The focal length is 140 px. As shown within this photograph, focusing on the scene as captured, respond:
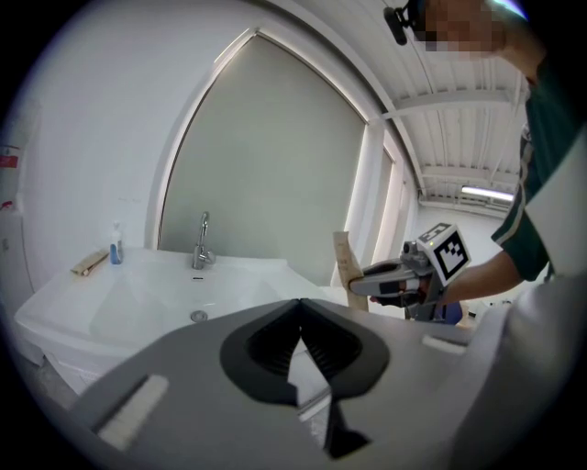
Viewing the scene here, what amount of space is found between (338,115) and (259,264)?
1.48 meters

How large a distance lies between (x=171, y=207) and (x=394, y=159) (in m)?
2.79

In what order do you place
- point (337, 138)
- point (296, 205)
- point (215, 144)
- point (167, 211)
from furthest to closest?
point (337, 138) > point (296, 205) > point (215, 144) > point (167, 211)

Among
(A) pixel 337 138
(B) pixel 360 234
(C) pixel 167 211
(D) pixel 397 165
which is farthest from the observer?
(D) pixel 397 165

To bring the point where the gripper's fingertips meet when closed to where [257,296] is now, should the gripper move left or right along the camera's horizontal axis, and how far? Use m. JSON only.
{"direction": "left", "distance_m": 0.183}

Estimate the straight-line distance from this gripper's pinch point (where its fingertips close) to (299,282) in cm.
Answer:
59.4

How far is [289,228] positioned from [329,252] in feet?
1.84

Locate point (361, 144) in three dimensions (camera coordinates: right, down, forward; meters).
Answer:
(0.766, -1.031, 1.328)

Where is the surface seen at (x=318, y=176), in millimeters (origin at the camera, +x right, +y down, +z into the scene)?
(192, -465, 1053)

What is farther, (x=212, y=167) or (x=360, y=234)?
(x=360, y=234)

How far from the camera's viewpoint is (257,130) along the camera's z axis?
0.71m

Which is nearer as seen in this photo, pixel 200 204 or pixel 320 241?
pixel 200 204

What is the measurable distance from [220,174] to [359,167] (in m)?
1.37

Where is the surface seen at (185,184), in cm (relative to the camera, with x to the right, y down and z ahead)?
(-55.0, -25.1, 57.2)

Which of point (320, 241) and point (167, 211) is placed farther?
point (320, 241)

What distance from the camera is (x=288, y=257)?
1040mm

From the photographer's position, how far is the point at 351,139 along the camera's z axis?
121.2 centimetres

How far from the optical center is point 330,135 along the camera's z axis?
1.04m

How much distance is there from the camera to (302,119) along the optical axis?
85.7 centimetres

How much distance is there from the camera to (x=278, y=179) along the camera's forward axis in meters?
0.86

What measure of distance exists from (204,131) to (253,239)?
0.68 metres

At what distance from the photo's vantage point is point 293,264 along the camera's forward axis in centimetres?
108.6

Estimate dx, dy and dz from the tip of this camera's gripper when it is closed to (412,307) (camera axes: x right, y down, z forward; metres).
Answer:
(0.187, 0.067, 0.063)

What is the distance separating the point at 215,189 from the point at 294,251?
0.69 meters

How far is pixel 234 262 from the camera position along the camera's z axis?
2.113 feet

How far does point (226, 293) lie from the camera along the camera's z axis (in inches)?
21.40

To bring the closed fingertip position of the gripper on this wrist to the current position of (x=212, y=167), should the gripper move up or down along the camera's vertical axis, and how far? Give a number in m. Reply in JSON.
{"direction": "up", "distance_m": 0.410}
